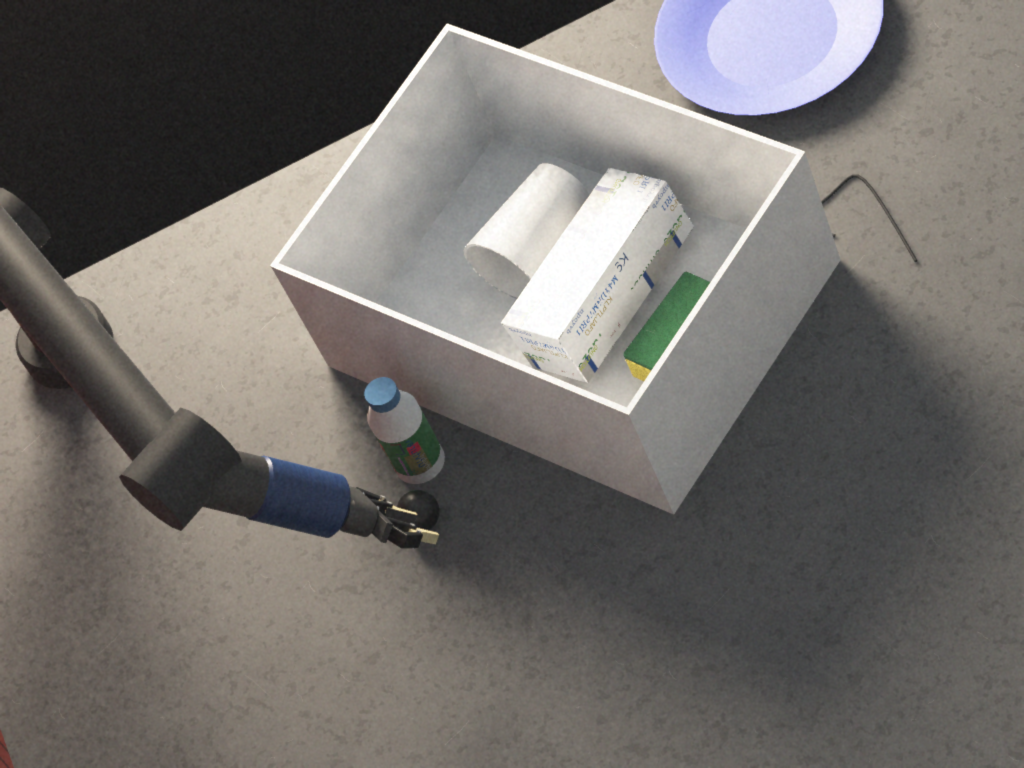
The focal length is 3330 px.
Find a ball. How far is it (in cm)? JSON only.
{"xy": [421, 508], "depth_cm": 302.1}
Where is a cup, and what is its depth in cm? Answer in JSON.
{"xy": [526, 229], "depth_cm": 310.9}
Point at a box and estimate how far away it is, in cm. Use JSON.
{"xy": [598, 274], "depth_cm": 305.2}
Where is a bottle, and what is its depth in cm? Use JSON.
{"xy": [403, 432], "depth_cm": 301.3}
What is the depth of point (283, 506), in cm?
281.0
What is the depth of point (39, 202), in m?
3.765
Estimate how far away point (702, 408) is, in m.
2.962
